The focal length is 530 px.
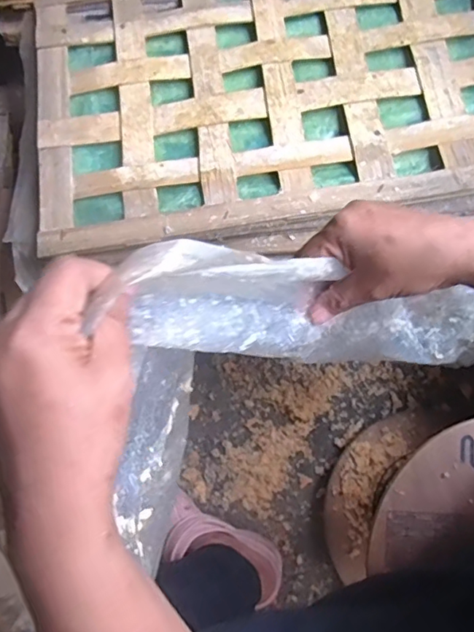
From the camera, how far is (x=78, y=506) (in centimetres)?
24.0

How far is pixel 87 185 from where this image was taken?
566mm

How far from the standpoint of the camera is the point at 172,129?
577 millimetres

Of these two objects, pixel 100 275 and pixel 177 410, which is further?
pixel 177 410

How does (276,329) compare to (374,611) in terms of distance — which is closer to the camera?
(276,329)

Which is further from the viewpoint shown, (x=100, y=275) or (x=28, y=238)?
(x=28, y=238)

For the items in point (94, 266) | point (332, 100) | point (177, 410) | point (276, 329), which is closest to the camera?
point (94, 266)

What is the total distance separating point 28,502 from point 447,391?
2.172ft

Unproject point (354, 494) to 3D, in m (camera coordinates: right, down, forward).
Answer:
(0.162, 0.246, 0.723)

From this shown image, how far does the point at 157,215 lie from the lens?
0.542 meters

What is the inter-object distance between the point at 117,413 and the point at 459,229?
231mm

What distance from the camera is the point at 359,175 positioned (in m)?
0.539

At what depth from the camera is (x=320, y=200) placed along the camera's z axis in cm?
52.7

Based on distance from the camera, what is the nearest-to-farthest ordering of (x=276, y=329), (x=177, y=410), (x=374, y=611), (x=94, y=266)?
(x=94, y=266), (x=276, y=329), (x=374, y=611), (x=177, y=410)

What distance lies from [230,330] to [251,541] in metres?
0.482

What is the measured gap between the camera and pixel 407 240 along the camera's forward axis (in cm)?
32.9

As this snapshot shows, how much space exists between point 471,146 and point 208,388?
489mm

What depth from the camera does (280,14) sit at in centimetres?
60.2

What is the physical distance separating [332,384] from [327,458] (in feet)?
0.352

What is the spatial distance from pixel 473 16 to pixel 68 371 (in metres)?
0.608

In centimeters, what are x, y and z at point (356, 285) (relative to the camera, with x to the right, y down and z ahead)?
(8.3, -2.1, 36.2)

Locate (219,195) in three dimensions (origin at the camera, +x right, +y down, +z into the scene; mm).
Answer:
(-17, -124, 547)

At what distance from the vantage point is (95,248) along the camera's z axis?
21.43 inches
